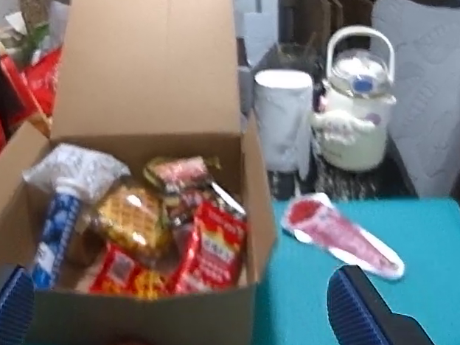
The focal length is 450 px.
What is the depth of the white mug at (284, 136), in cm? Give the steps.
Real size ~ 14.5 cm
Edge pixels: (284, 69), (284, 174)
Size in pixels = 174 - 69 = 105 px
Distance from the camera = focal length * real size / size in pixels = 450 * 14.5 / 105 = 62.1 cm
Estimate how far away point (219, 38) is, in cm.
56.3
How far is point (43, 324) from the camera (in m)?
0.35
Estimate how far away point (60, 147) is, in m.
0.50
